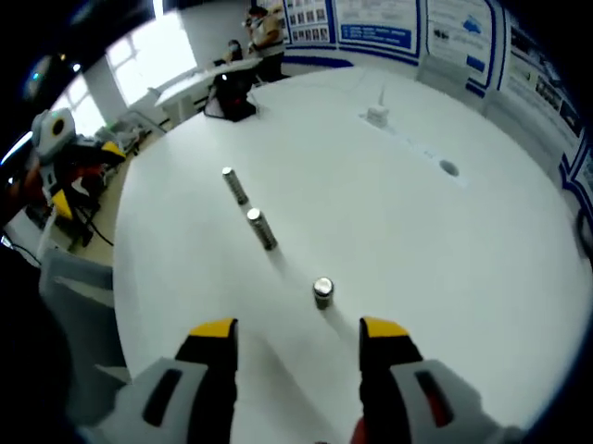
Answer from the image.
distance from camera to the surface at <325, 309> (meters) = 0.170
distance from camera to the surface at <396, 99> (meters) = 0.413
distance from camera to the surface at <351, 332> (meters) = 0.154
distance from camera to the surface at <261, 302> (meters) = 0.181
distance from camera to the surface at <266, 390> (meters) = 0.131
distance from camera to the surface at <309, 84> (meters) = 0.525
